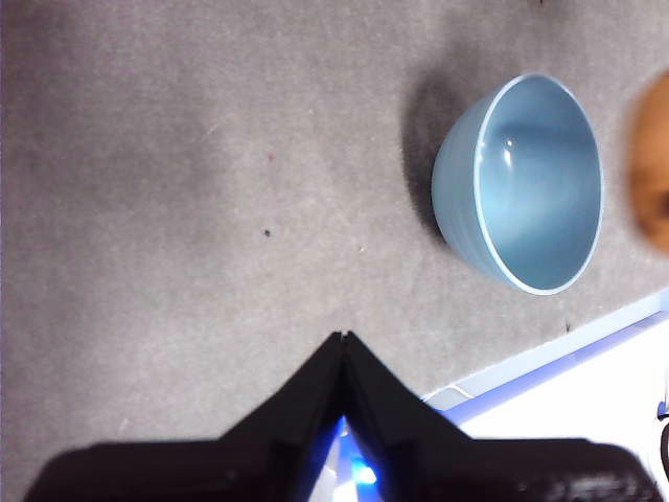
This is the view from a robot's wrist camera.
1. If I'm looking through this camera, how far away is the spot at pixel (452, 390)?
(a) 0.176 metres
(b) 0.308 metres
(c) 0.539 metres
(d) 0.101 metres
(b) 0.308 metres
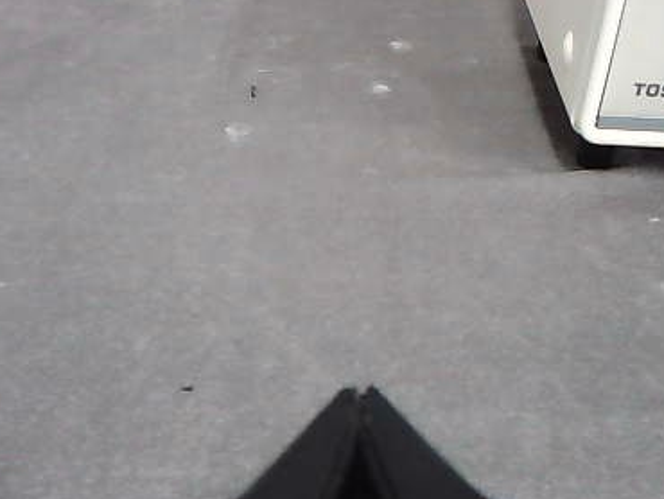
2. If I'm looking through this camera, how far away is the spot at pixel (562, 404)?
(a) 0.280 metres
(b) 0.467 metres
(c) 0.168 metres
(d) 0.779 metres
(a) 0.280 metres
